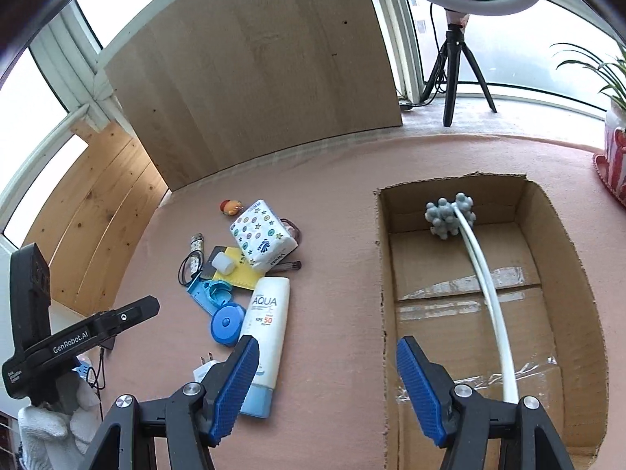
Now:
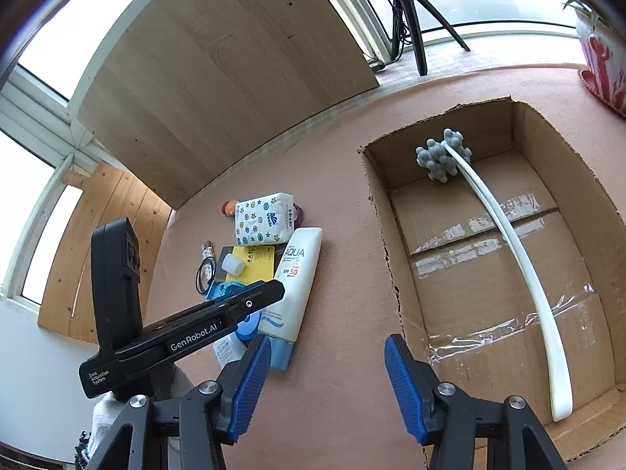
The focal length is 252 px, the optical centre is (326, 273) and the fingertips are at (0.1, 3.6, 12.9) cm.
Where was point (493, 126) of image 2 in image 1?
[502, 197]
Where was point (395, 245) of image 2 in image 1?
[388, 289]
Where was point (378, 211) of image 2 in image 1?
[381, 256]
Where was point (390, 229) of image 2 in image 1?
[387, 274]
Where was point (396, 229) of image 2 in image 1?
[390, 274]
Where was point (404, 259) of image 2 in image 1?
[391, 303]
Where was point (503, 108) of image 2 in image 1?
[516, 184]
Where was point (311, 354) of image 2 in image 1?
[284, 371]
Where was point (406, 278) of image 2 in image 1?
[390, 320]
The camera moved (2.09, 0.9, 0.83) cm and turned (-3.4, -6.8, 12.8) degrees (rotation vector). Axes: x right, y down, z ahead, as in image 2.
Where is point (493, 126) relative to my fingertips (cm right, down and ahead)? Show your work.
Same point in image 1: (502, 197)
Lens distortion: too large to triangulate
Depth by eye ≈ 16.6 cm
Right of the camera ≈ 15.7 cm
Down from the camera ≈ -13.8 cm
From the fingertips = (right, down, depth) - fingertips = (15.7, -13.8, 16.6) - (0.1, 3.6, 12.9) = (15.6, -17.4, 3.7) cm
Between the fingers? no
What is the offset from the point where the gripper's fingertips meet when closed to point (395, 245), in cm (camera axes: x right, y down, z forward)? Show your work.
Same point in image 1: (388, 289)
Lens distortion: small
With the camera's turn undone = (388, 289) rotated by (3.4, 6.8, -12.8) degrees = (421, 256)
Parallax in x = 421 - 395 = 26 px
Pixels from centre = 421 - 326 = 95 px
Depth = (focal length * move right - pixels from centre * move ahead) / parallax = (252 * 2.09 - 95 * 0.83) / 26 = (526.68 - 78.85) / 26 = 447.83 / 26 = 17.2 cm
Right of the camera ≈ 4.9 cm
Down from the camera ≈ -2.0 cm
From the fingertips = (right, down, depth) - fingertips = (4.9, -2.0, 17.2) - (0.1, 3.6, 12.9) = (4.8, -5.6, 4.3) cm
Between the fingers? no
